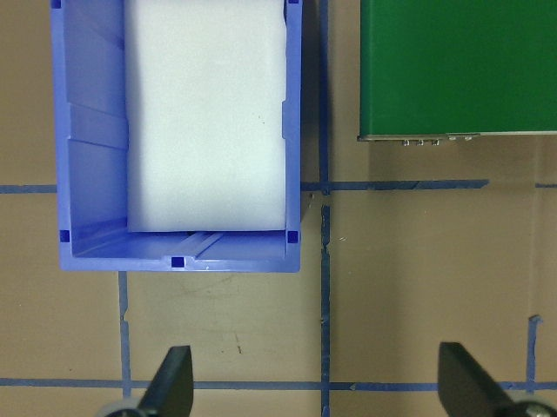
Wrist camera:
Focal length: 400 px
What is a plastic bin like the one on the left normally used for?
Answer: Holding or storing items
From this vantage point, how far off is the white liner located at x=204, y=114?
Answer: Approx. 16.9 inches
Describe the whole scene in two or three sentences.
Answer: A blue plastic bin with a white sheet on its bottom sits at the upper left of a tan, cardboard-like surface. A flat green object with a metallic edge is at the upper right, and strips of blue tape form a grid across the surface. Dark gripper fingers show at the bottom of the view.
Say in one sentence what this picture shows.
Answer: A robot's gripper is above a tan surface marked with blue tape, with a blue bin on the left and a flat green object at the upper right.
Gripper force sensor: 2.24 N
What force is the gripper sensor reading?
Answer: 2.24 N
